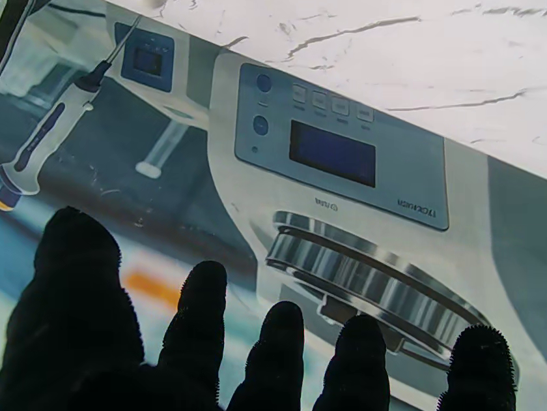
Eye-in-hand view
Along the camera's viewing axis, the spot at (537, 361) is 17.5 inches out.
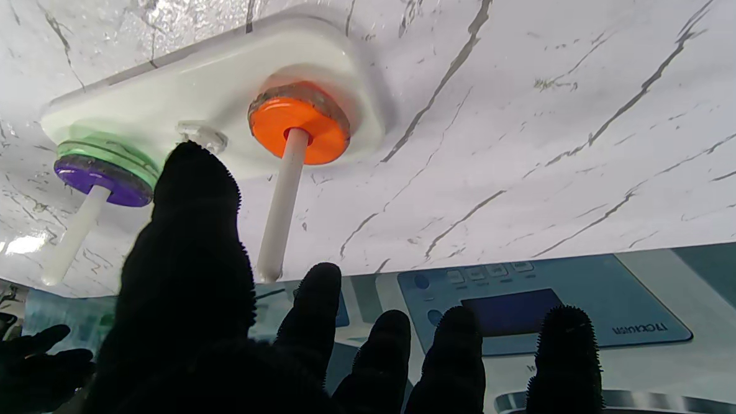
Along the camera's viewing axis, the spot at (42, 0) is 5.8 inches out.
